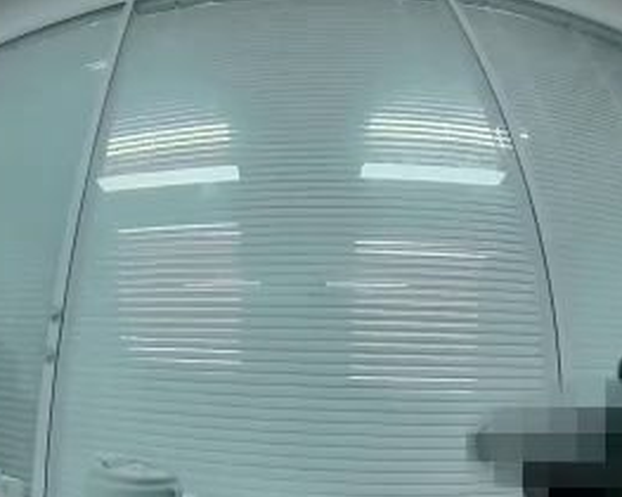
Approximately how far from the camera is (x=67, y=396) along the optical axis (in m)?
0.578

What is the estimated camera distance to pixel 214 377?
634 mm

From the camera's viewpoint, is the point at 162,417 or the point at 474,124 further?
the point at 474,124

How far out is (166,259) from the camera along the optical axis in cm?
73.1

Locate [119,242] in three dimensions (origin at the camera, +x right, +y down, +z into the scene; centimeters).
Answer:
(-42.3, -3.0, 74.0)

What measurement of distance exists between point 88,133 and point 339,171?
658 mm

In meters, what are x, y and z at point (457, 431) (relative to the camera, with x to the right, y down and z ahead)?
(0.298, 0.328, 0.636)

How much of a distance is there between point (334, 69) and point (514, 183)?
52.9cm

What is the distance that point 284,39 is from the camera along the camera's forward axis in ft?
3.475

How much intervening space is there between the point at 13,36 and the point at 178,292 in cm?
136.9

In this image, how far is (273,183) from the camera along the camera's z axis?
828 millimetres

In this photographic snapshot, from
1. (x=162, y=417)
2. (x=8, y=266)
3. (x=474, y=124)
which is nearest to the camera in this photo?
(x=162, y=417)

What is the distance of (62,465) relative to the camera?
0.513 meters

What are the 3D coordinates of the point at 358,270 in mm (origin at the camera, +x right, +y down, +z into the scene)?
(96, 44, 753)

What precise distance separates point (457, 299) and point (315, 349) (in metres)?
0.311

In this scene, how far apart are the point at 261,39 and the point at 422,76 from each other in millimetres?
459

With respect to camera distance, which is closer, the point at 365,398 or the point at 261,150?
the point at 365,398

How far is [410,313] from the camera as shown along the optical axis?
0.725 meters

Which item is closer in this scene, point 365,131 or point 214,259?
point 214,259

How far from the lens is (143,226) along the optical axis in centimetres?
76.2

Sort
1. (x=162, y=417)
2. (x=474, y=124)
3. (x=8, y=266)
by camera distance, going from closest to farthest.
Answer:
1. (x=162, y=417)
2. (x=8, y=266)
3. (x=474, y=124)

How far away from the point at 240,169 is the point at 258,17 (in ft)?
2.024

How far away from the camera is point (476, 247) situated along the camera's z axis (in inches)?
31.62
